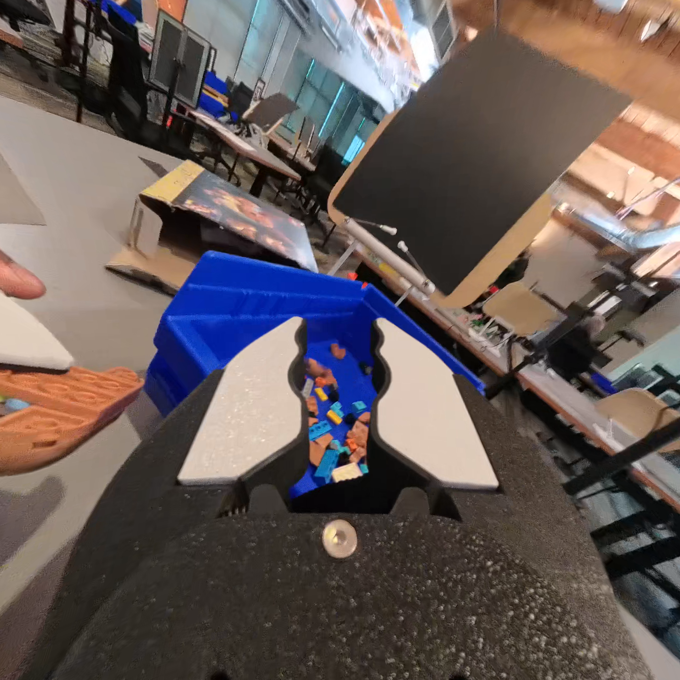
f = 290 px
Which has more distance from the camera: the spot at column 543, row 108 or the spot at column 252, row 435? Probably the spot at column 543, row 108.
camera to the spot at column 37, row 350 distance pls Around 9.2 cm.
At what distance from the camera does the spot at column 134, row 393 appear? Depth: 11.4 cm.
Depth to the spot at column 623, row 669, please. Maybe 4.0 cm.
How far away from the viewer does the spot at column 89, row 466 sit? It's 19.6 cm away.
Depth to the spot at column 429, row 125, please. It's 50.5 cm away.
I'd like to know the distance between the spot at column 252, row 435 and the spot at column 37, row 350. Estimated: 8.1 cm.
